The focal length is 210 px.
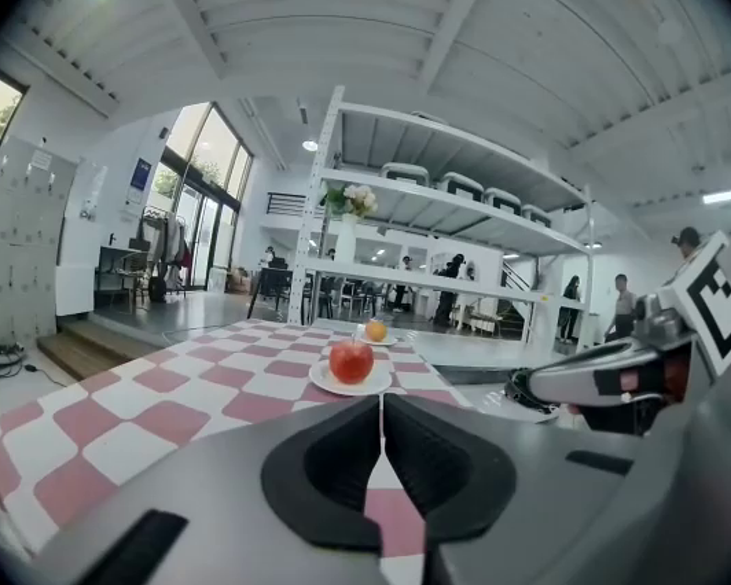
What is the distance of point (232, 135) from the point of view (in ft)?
13.59

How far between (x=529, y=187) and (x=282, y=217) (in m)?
6.88

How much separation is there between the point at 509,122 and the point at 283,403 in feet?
9.22

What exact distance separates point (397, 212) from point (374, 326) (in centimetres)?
92.6

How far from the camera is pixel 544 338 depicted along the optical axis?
1.57m

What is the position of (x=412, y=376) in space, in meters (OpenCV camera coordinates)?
(0.099, 0.179, 0.410)

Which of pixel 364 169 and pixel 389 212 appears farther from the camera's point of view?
pixel 364 169

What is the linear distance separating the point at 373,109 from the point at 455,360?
140.7 cm

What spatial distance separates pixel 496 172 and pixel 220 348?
1779mm

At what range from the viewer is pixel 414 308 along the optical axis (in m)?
6.16

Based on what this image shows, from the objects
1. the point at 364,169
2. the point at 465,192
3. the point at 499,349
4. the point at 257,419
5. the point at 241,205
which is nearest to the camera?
the point at 257,419

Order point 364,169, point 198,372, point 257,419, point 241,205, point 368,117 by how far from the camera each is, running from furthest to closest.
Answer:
point 241,205
point 364,169
point 368,117
point 198,372
point 257,419

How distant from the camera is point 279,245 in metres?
6.97

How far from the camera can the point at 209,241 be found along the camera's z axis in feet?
14.25

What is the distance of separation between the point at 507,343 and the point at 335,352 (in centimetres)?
184.9

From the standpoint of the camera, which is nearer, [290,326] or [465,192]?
[290,326]

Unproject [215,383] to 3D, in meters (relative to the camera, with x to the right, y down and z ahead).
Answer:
(-0.237, 0.140, 0.272)

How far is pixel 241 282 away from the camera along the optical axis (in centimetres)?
528.2

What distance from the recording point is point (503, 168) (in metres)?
1.12

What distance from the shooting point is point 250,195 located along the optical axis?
18.309 feet

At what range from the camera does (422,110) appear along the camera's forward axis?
1.49 metres

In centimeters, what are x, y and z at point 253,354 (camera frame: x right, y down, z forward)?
(-24.8, 13.6, 42.0)

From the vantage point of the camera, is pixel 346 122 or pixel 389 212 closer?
pixel 346 122
